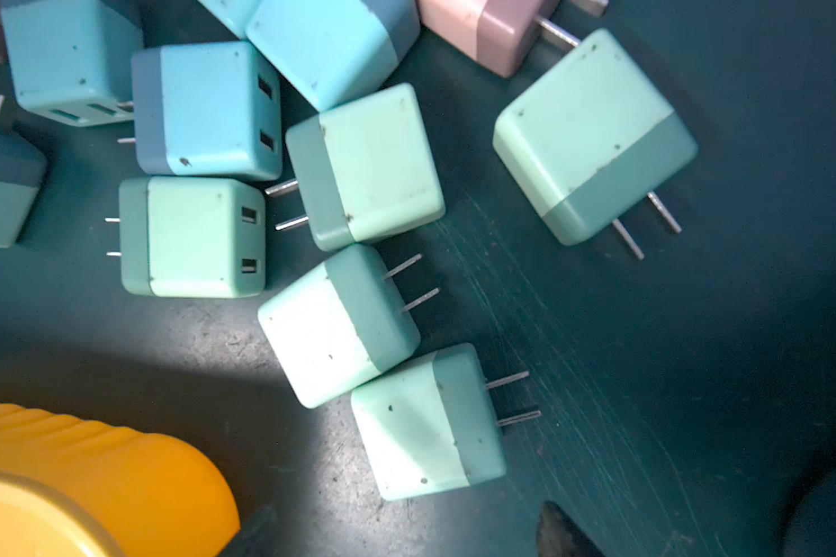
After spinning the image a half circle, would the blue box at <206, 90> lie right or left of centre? Right
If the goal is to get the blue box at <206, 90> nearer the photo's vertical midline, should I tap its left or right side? Left
